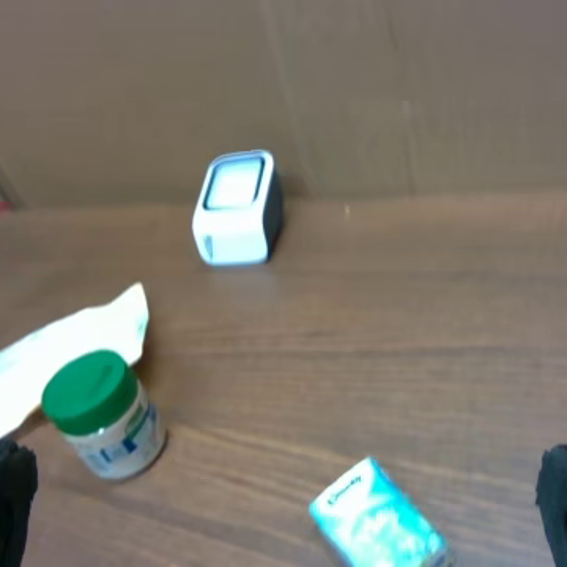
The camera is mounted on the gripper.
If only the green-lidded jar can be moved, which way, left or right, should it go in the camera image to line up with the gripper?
Right.
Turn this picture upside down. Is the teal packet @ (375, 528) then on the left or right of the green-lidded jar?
Left.
